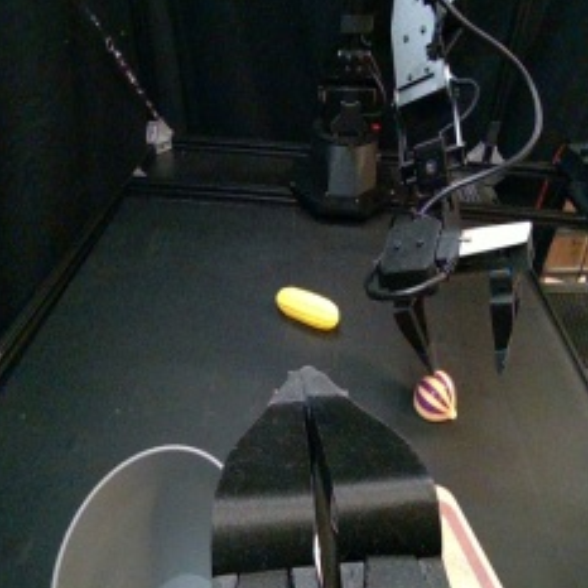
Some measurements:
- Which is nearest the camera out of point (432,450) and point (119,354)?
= point (432,450)
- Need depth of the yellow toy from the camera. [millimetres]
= 544
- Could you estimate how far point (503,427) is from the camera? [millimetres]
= 453
